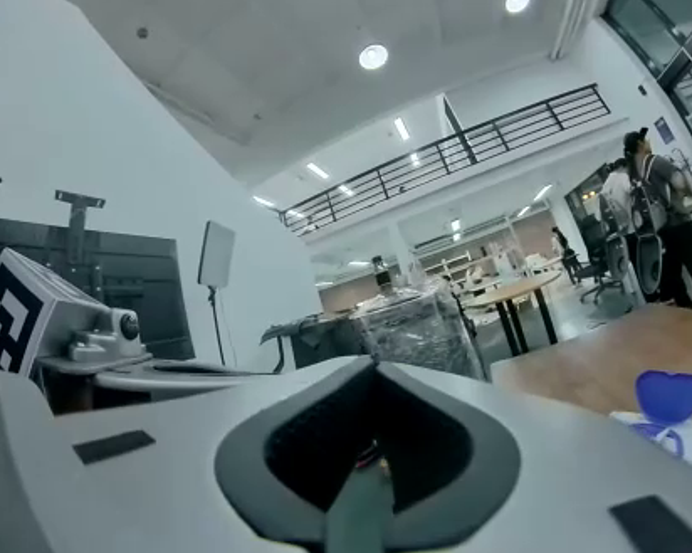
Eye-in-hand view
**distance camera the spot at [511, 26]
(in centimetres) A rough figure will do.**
291 centimetres.

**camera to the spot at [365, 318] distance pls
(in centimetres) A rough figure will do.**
129 centimetres.

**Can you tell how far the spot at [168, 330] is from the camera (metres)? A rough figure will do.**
1.17 metres.

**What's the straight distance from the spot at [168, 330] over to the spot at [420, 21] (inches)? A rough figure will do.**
222 inches.

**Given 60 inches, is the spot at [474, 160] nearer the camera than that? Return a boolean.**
False

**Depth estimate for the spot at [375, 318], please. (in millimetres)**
1272 millimetres.

